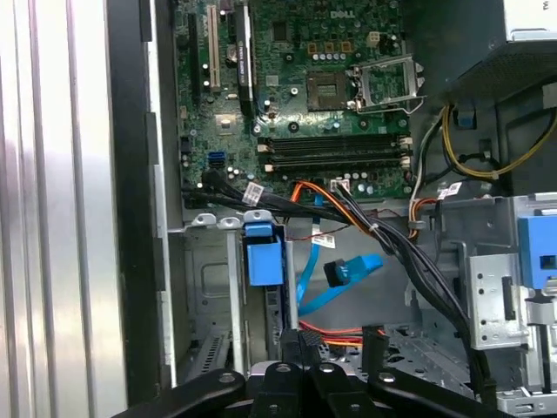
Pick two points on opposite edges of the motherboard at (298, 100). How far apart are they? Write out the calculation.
Real span ~ 23.9 cm
Opposite edges: (178, 100), (410, 100)
Span in pixels = 410 - 178 = 232 px
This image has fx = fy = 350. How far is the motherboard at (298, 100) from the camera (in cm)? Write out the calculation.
Depth = focal length * real span / span in pixels = 350 * 23.9 / 232 = 36.1 cm
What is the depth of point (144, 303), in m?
0.200
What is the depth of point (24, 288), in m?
0.365
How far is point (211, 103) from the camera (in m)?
0.361
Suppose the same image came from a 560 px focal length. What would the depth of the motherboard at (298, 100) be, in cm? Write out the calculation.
Depth = focal length * real span / span in pixels = 560 * 23.9 / 232 = 57.7 cm
